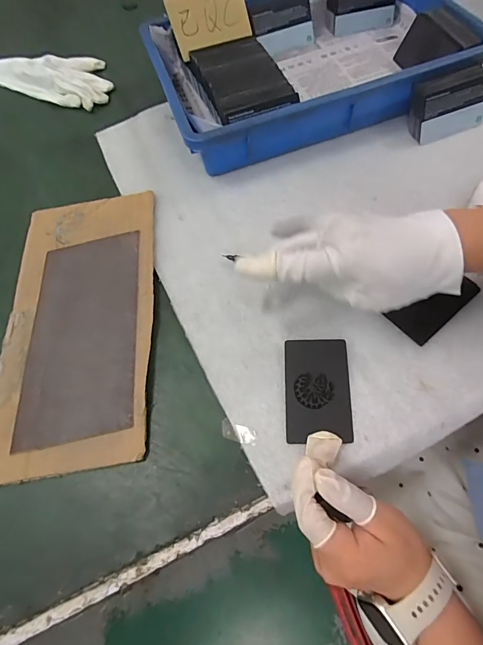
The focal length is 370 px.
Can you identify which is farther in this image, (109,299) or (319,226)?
(109,299)

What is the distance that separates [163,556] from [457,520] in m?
0.265

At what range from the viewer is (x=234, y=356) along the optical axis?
0.335m

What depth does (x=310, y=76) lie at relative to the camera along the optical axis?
477 mm

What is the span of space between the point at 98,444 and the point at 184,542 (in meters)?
0.100

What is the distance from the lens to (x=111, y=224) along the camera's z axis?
40.7cm

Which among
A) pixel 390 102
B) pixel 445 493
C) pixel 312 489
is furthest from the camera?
pixel 390 102

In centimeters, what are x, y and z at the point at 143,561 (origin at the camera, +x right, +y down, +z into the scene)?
(-6.7, 17.0, 28.5)

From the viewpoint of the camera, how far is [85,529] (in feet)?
0.975

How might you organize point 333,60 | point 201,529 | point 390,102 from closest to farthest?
point 201,529 → point 390,102 → point 333,60

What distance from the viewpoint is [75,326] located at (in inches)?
14.19

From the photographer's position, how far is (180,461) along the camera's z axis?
30.8 centimetres

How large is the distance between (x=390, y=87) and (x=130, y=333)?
14.52 inches

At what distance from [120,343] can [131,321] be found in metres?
0.023

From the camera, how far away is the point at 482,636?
0.799 ft

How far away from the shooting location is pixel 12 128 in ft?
1.667

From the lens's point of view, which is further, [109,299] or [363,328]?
[109,299]

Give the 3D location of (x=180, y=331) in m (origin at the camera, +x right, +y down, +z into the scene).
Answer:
(-0.053, 0.007, 0.353)

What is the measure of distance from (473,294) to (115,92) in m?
0.520

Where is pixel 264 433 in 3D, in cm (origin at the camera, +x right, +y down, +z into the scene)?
(2.1, 8.7, 30.4)

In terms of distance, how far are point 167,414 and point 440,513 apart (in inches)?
10.75

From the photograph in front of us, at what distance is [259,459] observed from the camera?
298 mm

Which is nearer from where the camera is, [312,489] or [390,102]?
[312,489]
